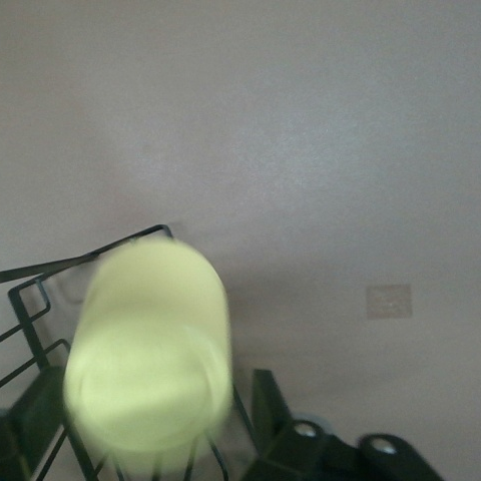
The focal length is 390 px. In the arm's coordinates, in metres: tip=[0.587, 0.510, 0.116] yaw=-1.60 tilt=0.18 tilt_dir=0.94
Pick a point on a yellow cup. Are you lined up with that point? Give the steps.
Yellow cup: at (148, 386)
Spot straight below the gripper: (160, 383)
Gap right in the image ≈ 0.004 m
Gap up in the image ≈ 0.012 m
Image right, in the arm's axes = (cos(yaw), sin(yaw)) = (cos(-1.60), sin(-1.60)) = (-0.029, -1.000)
Image up, in the arm's axes = (-sin(yaw), cos(yaw)) = (1.000, -0.029)
Move = gap right × image right + gap up × image up = 0.004 × (-0.029, -1.000) + 0.012 × (1.000, -0.029) = (0.012, -0.004) m
New position = tip + move = (0.587, 0.510) + (0.012, -0.004) = (0.599, 0.506) m
Length of the move = √(0.012² + (-0.004)²) = 0.013 m
Lined up (within 0.02 m)? 0.013 < 0.02, so yes
